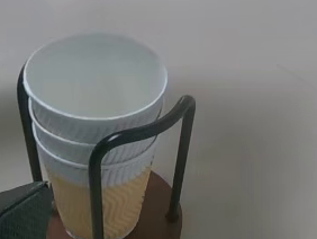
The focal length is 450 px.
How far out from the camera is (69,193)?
0.790ft

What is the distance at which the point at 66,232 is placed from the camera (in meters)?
0.280

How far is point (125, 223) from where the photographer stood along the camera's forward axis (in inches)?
10.42

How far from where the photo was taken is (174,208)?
284 mm

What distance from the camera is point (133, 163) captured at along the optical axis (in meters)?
0.218

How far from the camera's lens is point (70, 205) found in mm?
251

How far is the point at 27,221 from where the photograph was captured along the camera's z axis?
8.4 centimetres
